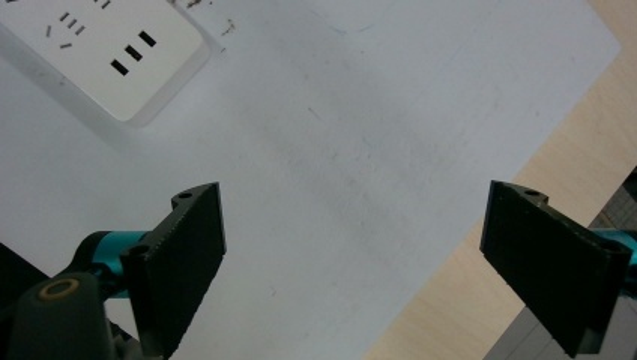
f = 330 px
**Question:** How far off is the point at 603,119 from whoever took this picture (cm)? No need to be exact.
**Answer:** 32

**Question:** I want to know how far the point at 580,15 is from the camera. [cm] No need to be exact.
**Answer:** 30

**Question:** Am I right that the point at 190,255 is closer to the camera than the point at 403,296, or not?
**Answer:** yes

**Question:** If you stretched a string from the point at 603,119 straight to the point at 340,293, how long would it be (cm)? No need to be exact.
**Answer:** 31

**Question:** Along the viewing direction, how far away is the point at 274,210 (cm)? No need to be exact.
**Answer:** 27

